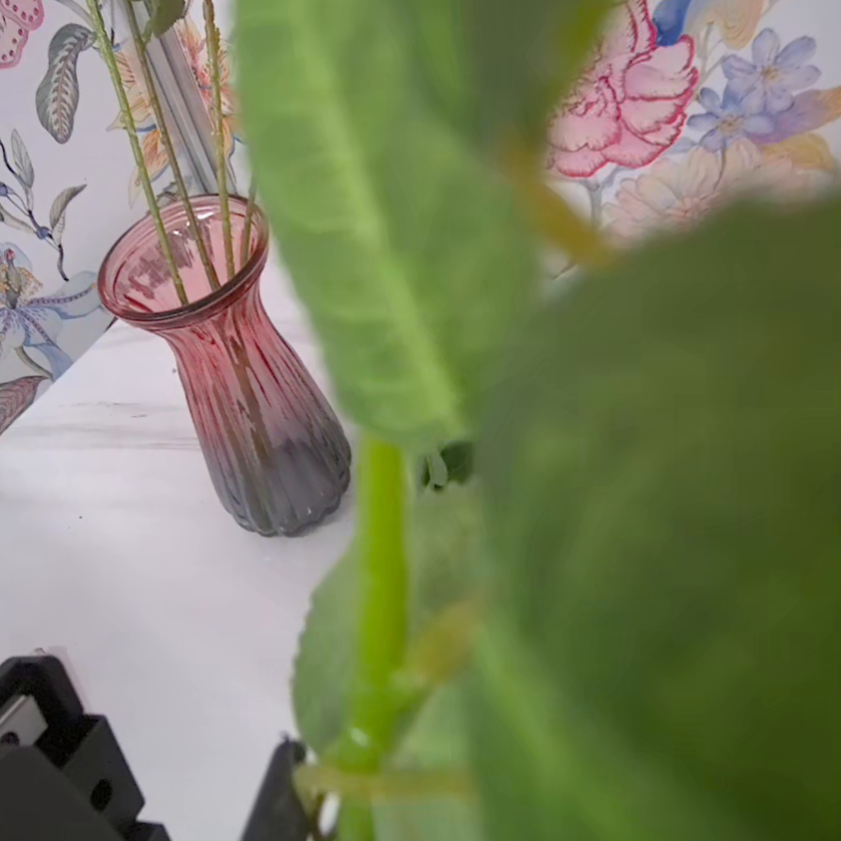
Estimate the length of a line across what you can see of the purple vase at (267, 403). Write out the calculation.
True size ≈ 21.2 cm
Opposite edges: (169, 237), (332, 511)
Size in pixels = √((332 - 169)² + (511 - 237)²) = 319 px
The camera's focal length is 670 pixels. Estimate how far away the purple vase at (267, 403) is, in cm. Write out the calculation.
Depth = focal length × true size / size in pixels = 670 × 21.2 / 319 = 44.5 cm
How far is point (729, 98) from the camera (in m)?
0.416
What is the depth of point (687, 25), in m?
0.403
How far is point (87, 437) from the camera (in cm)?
62.0
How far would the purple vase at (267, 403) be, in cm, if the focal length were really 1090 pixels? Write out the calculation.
Depth = focal length × true size / size in pixels = 1090 × 21.2 / 319 = 72.4 cm
